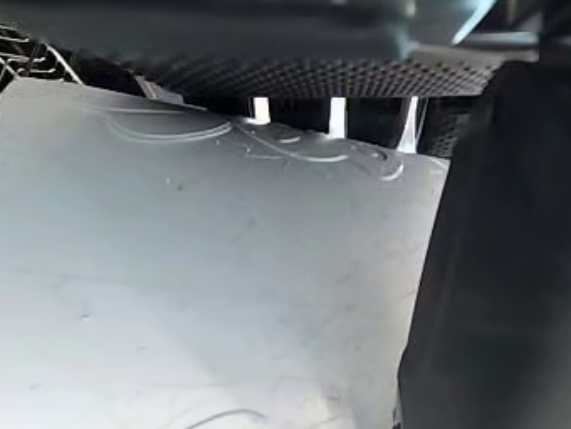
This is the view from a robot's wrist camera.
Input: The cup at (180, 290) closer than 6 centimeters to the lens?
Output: No
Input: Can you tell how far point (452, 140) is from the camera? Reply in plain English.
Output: Depth: 10.2 centimeters.
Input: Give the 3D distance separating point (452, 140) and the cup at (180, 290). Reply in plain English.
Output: 6.2 centimeters
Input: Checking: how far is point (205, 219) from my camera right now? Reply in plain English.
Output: Looks like 8.4 centimeters.
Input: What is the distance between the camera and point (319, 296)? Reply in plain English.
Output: It's roughly 8.5 centimeters from the lens.
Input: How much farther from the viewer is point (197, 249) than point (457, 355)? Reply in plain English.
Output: 2.5 centimeters, approximately.
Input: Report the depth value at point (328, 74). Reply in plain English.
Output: 7.4 centimeters.
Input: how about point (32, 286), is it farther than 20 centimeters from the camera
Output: No
